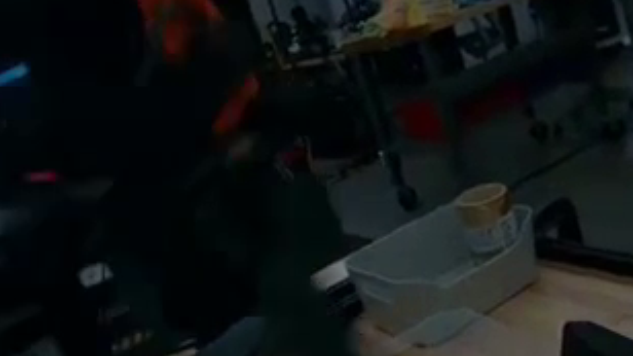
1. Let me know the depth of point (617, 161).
3519 mm, roughly.
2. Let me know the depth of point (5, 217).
1242 mm, roughly.
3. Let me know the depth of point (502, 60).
3535 mm, roughly.
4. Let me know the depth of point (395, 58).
3630 mm, roughly.
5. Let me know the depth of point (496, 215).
718 mm, roughly.
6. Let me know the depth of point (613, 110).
3731 mm, roughly.
